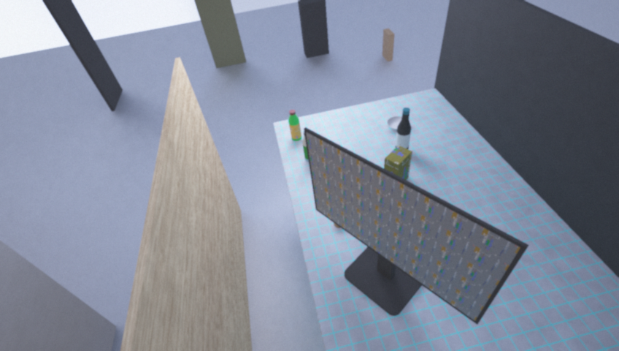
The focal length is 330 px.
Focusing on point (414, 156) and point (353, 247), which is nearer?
point (353, 247)

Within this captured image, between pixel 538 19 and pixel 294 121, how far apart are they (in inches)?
39.61

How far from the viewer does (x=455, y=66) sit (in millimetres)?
1636

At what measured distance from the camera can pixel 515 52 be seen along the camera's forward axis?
123.7cm

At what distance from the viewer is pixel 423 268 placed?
2.905 ft

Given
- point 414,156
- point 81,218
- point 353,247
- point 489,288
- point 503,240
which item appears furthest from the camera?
point 81,218

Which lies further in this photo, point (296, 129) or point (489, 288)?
point (296, 129)

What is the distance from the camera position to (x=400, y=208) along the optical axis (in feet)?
2.660

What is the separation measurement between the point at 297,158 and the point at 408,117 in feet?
1.763

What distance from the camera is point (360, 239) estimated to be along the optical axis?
1.056 meters

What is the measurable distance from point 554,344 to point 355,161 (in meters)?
0.765

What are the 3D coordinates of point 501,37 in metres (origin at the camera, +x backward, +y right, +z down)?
(-1.293, 0.749, -0.538)

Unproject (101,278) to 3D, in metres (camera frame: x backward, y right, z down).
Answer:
(-1.989, -1.254, 0.621)

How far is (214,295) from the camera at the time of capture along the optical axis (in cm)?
119.7

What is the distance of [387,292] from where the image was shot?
1.066m

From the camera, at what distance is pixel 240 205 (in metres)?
2.288

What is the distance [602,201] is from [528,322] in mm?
446

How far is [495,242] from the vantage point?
0.649m

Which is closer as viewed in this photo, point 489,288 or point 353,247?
point 489,288

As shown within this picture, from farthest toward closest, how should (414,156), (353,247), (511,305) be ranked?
(414,156) > (353,247) > (511,305)

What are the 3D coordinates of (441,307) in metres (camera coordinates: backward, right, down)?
(-1.025, 0.409, 0.409)

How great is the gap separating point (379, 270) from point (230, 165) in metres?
1.756

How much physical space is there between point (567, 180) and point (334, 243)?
0.833m
